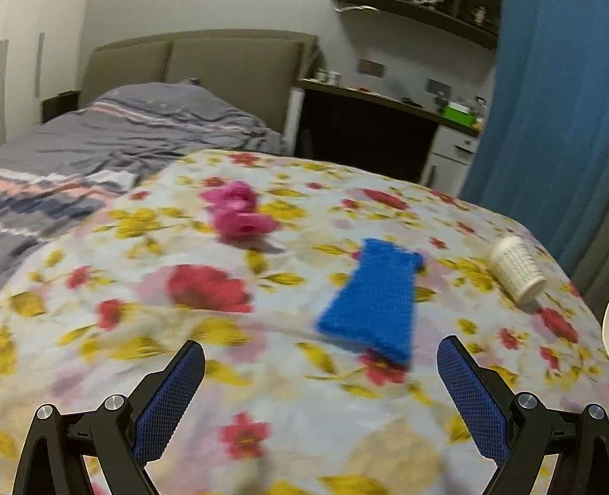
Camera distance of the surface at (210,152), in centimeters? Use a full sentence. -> Measured from the camera, the surface at (210,152) is 55.0 centimeters away.
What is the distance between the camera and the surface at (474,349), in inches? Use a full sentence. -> From the viewpoint of this photo, the surface at (474,349) is 8.6 inches away.
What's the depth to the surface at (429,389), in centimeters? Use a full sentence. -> The distance from the camera to the surface at (429,389) is 18.1 centimeters.
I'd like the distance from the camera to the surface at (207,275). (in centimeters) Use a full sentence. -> The surface at (207,275) lies at roughly 25.2 centimeters from the camera.
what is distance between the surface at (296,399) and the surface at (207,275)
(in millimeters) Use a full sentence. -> The distance of the surface at (296,399) from the surface at (207,275) is about 139 millimeters.
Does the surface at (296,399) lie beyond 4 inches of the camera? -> yes
